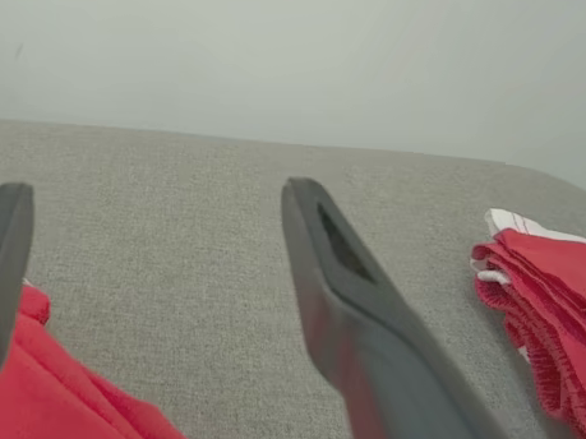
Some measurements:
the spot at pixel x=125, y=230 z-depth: 34.2 centimeters.
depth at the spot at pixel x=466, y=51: 65.4 centimeters.
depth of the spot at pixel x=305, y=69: 64.0 centimeters.
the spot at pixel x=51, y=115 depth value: 62.4 centimeters.
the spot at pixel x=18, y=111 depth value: 61.6 centimeters.
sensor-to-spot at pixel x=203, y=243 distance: 34.9 centimeters.
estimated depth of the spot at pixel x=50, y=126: 44.7 centimeters.
